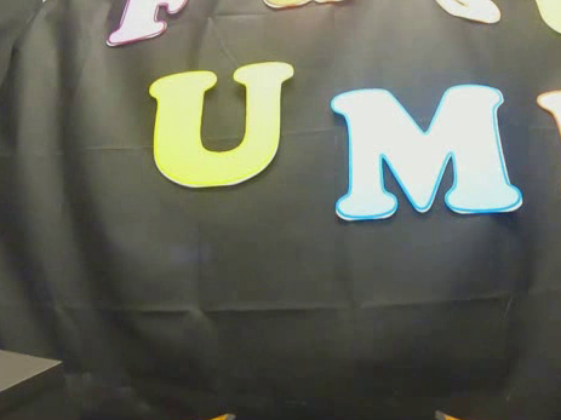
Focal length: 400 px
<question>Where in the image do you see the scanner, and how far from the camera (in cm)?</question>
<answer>I don't see any scanner in this image.</answer>
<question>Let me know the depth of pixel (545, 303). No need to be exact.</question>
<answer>Approximately 60 cm.</answer>
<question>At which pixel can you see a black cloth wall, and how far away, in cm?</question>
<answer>(335, 300), 68 cm</answer>
